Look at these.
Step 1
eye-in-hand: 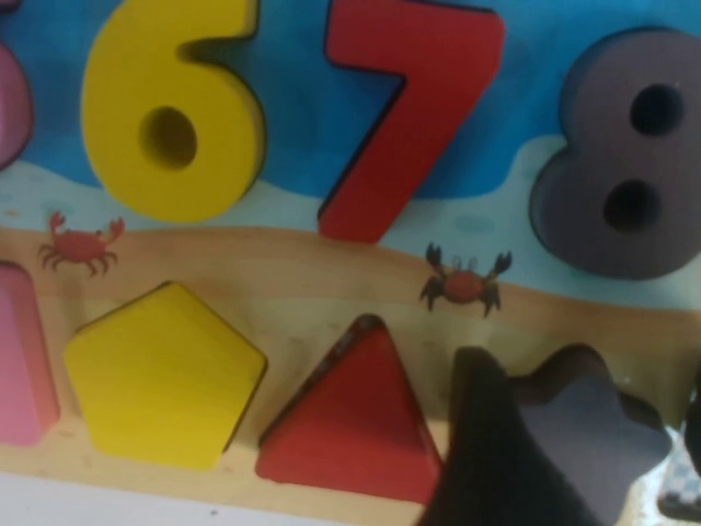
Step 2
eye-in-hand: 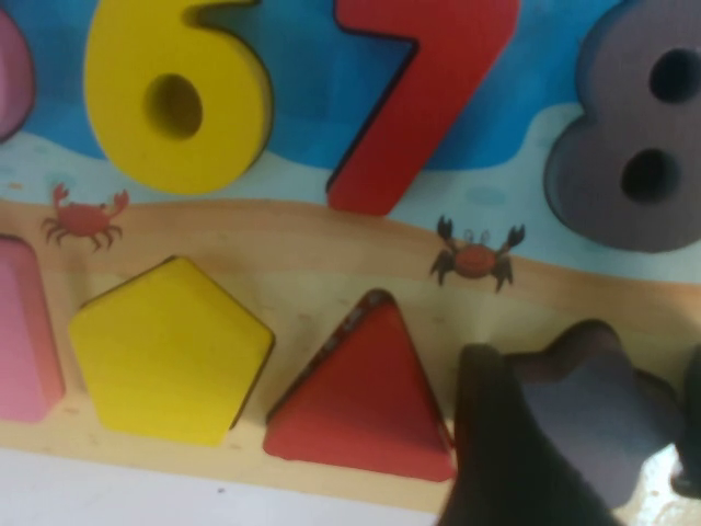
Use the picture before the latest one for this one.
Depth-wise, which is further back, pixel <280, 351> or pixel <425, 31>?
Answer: Pixel <280, 351>
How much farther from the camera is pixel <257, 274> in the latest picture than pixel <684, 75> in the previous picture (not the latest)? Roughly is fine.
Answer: 22 millimetres
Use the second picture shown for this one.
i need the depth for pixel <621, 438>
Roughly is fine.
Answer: 116 millimetres
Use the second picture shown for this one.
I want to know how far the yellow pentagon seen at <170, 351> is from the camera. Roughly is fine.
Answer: 121 millimetres
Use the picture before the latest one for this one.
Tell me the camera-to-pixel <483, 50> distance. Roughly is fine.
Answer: 101 millimetres
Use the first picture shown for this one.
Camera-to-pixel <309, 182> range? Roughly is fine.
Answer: 115 millimetres
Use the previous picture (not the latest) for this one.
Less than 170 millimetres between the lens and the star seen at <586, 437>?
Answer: Yes
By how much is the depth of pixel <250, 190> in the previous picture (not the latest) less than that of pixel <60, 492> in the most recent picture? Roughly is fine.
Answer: 32 millimetres
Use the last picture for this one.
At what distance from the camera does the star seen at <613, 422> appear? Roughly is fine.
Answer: 115 millimetres
